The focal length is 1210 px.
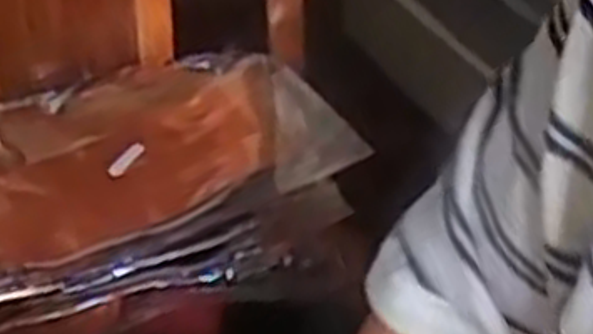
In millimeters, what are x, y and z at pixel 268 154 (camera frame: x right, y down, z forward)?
(-21, -9, 874)

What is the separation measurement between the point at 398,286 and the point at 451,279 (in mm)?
22

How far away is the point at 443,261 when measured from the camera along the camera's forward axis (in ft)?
1.297

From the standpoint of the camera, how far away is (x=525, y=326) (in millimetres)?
375

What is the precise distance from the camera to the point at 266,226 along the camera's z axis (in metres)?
0.831

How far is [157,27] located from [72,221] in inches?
9.35

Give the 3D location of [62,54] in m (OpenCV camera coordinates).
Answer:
(-0.215, -0.104, 1.113)

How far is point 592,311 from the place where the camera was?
30.9cm

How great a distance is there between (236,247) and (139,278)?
69 mm

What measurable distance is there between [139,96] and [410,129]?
1043mm

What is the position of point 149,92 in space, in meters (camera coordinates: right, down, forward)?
(-0.118, -0.060, 0.971)

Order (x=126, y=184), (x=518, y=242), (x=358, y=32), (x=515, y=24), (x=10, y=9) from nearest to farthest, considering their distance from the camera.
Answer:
(x=518, y=242), (x=126, y=184), (x=10, y=9), (x=358, y=32), (x=515, y=24)

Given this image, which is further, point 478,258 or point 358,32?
point 358,32

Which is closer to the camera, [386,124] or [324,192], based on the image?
[324,192]

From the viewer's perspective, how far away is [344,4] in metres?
1.872

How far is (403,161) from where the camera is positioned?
84.4 centimetres

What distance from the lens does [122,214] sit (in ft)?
2.777

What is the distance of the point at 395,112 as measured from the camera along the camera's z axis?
197.0 centimetres

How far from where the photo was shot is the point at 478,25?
2.059m

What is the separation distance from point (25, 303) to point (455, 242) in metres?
0.466

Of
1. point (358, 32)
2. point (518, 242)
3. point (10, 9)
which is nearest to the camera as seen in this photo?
point (518, 242)

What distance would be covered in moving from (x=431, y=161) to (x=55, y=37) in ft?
1.356

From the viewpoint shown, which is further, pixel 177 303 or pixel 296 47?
pixel 296 47
